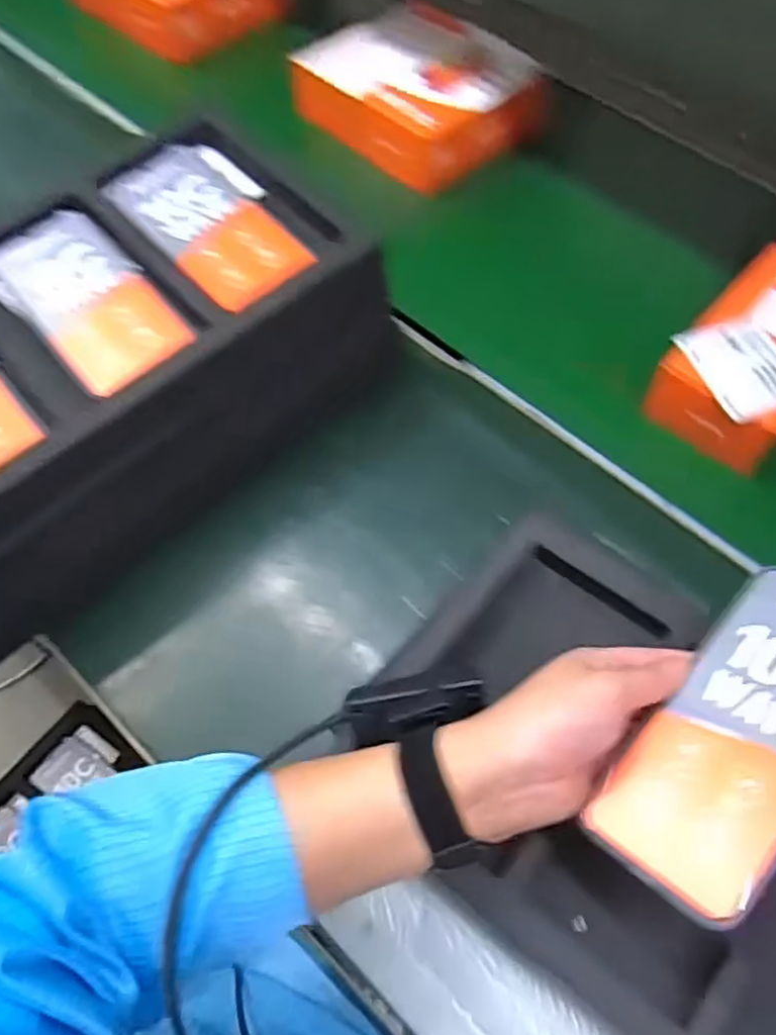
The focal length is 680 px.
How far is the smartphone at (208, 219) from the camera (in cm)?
50.7
